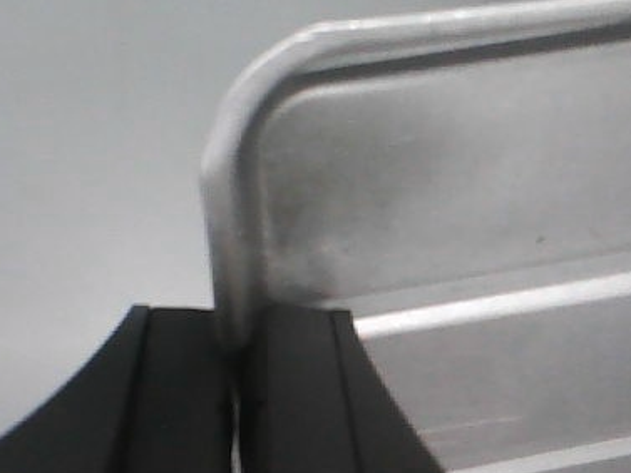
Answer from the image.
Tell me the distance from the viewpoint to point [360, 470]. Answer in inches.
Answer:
Approx. 3.3 in.
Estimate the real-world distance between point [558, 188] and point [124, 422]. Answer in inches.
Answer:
Approx. 3.6 in.
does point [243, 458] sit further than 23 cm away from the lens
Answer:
Nope.
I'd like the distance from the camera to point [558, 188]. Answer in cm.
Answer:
Approx. 14.9 cm.
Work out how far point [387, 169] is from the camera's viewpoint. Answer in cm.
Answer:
Approx. 13.8 cm.
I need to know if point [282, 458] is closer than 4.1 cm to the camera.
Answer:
Nope.
